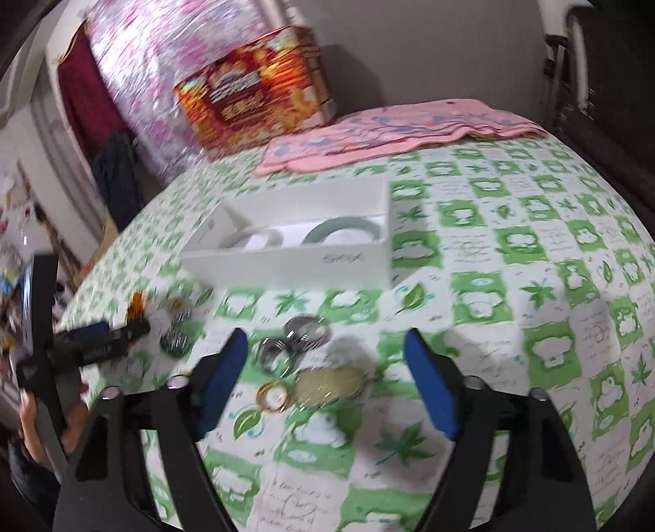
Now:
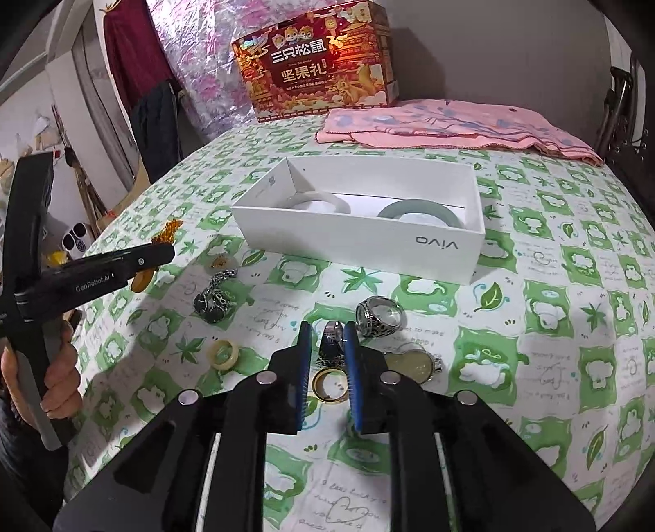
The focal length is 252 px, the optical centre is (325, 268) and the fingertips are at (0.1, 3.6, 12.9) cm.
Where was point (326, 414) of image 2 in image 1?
[269, 422]
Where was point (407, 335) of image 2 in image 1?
[332, 346]
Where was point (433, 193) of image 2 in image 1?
[355, 207]
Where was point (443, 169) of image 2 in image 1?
[361, 184]
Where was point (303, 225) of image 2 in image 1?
[236, 263]
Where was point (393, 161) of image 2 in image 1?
[317, 186]
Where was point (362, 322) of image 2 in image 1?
[290, 340]
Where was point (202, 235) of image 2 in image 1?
[162, 282]
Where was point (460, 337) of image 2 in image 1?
[382, 340]
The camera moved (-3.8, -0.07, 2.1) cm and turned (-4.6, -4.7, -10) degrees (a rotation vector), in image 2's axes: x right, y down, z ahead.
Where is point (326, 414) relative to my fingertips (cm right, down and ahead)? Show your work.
In image 1: (269, 422)
Lens distortion: too large to triangulate
Depth by eye ≈ 11.5 cm
Right of the camera ≈ 0.0 cm
Down from the camera ≈ 7.5 cm
Offset = (right, down, depth) − fingertips = (0.0, 7.5, 11.5) − (0.1, 3.6, 12.9) = (-0.1, 3.9, -1.4) cm
Between the fingers? no
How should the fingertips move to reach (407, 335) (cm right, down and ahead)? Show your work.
In image 1: (332, 346)
Lens distortion: too large to triangulate
Depth by eye ≈ 13.7 cm
Right of the camera ≈ 4.7 cm
Down from the camera ≈ 3.9 cm
Offset = (right, down, depth) − fingertips = (4.7, 3.9, 13.7) − (0.1, 3.6, 12.9) = (4.6, 0.3, 0.8) cm
Between the fingers? maybe
